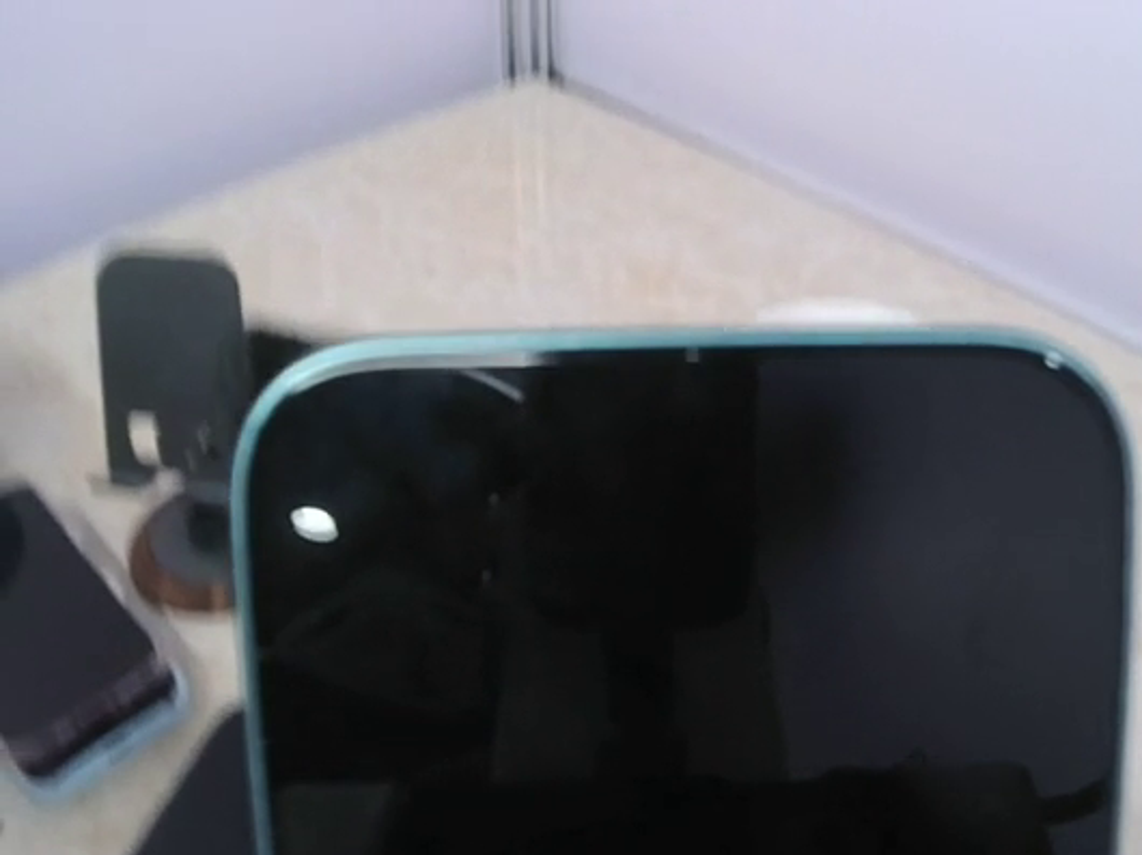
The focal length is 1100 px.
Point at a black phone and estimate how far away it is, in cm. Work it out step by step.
Pixel: (686, 657)
Edge pixels: (251, 681), (1123, 681)
Span in the image = 1123 − 251 = 872 px
True span ≈ 7.1 cm
Depth = focal length × true span / span in the image = 1100 × 7.1 / 872 = 9.0 cm
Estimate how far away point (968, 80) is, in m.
0.649
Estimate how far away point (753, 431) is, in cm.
8.3
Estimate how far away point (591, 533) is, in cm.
8.4
